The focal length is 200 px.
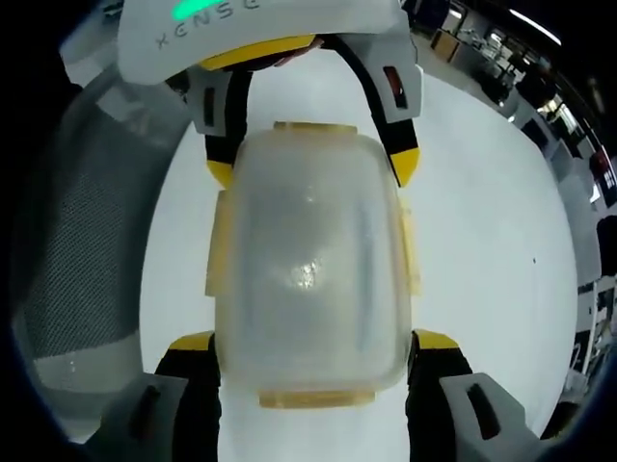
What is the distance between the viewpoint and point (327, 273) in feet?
0.332

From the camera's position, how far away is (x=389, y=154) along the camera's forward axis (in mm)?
111

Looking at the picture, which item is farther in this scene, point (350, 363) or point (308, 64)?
point (308, 64)

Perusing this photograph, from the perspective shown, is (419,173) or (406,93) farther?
(419,173)

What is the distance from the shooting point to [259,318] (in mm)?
92

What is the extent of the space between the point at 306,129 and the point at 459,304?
0.229 m

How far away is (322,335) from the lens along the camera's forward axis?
0.091 metres

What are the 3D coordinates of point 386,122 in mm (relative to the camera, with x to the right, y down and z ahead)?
(41, -62, 94)

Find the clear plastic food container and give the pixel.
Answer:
(307, 261)

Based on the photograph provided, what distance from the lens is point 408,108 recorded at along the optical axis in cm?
8.4

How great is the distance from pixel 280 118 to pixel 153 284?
0.803ft

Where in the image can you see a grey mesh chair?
[81,240]

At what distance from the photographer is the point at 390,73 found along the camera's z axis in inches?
2.77

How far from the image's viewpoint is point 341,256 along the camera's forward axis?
105 mm

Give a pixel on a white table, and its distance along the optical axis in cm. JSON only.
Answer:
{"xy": [482, 221], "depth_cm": 20.9}

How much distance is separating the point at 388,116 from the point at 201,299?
0.653ft

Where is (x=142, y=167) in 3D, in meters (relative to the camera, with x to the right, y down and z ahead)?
(-0.216, -0.087, 0.184)

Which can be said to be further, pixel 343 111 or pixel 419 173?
pixel 343 111

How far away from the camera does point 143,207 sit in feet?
0.598

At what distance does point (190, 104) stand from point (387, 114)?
0.111 metres
